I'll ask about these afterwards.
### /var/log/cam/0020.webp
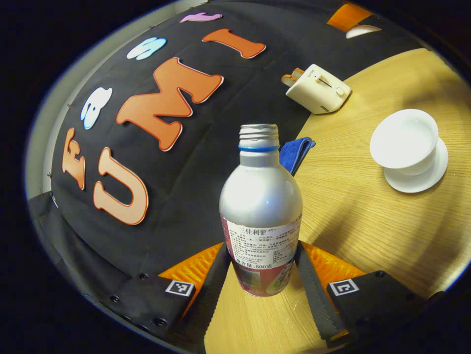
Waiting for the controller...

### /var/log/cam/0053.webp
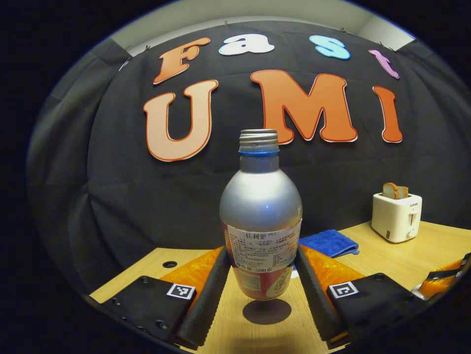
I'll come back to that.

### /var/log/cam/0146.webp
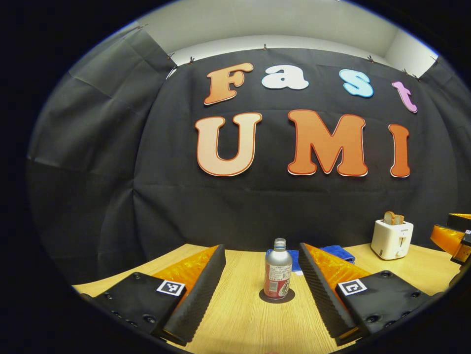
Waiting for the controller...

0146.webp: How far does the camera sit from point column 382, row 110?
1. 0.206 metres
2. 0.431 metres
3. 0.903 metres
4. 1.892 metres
2
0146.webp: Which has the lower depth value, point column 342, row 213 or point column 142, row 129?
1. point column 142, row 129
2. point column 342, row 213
2
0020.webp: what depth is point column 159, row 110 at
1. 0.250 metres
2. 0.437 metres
2
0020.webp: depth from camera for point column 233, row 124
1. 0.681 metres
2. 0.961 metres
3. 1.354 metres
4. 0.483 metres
4
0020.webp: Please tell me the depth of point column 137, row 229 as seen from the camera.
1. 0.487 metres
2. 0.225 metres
1
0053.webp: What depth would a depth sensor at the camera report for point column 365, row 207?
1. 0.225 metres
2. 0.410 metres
2
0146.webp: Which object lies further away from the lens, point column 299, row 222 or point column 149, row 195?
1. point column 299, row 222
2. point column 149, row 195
2
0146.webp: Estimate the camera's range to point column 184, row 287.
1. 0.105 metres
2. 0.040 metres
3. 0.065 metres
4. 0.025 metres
3
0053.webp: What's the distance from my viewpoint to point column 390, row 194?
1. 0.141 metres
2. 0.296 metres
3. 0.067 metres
2
